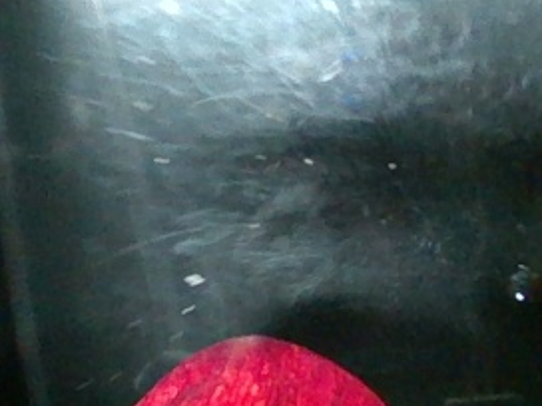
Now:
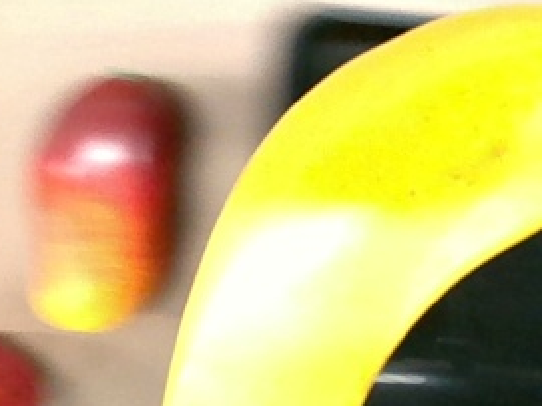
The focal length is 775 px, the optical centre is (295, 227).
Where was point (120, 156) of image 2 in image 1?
out of view
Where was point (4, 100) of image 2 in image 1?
out of view
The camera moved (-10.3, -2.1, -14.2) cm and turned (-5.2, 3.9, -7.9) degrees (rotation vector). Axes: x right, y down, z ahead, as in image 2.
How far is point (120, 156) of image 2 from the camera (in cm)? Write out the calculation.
In image 1: out of view, so can't triangulate
Estimated depth ≈ 30.6 cm
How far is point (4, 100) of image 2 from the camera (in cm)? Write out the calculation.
In image 1: out of view, so can't triangulate
Estimated depth ≈ 35.7 cm
